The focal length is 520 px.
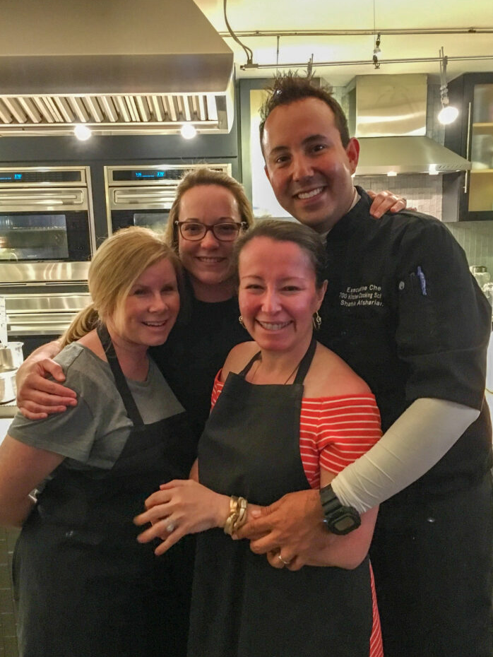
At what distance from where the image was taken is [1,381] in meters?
2.02

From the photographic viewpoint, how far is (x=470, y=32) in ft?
10.2

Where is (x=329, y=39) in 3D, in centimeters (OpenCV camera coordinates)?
(50, -175, 320)

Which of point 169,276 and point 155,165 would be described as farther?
point 155,165

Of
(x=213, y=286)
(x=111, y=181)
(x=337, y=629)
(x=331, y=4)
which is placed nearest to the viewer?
(x=337, y=629)

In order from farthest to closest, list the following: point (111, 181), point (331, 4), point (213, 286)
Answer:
point (111, 181)
point (331, 4)
point (213, 286)

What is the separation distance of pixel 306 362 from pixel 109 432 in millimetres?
430

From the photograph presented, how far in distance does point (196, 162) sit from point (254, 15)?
3.36 feet

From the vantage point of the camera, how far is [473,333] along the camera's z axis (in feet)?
3.20

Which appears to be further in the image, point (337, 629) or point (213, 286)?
point (213, 286)

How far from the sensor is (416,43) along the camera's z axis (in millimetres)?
3276

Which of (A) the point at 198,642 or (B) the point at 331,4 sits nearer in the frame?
(A) the point at 198,642

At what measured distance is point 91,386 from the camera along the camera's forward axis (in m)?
1.07

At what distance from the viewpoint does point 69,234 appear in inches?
146

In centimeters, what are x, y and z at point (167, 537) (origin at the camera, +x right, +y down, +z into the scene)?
(-15, 39, 97)

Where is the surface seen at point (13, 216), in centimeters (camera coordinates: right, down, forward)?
(-164, -79, 371)

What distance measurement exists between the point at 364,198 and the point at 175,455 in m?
0.73

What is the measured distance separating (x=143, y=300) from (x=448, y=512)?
2.68 feet

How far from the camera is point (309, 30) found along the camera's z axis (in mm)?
3044

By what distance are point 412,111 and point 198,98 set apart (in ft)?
8.91

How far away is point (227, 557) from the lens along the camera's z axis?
40.1 inches

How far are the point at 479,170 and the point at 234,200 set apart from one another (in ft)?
10.6

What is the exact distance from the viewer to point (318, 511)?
2.93ft
